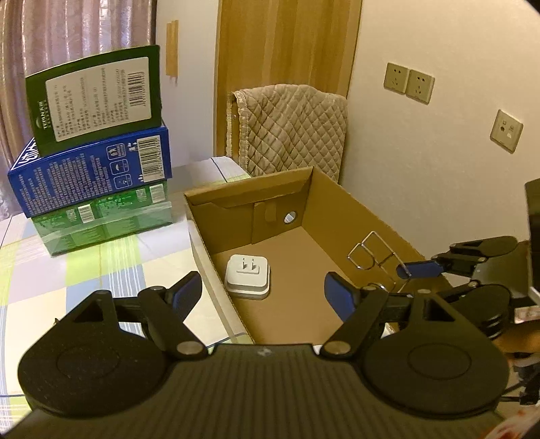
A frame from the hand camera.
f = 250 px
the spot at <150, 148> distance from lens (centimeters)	34
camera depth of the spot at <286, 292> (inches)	14
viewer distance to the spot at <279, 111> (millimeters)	631
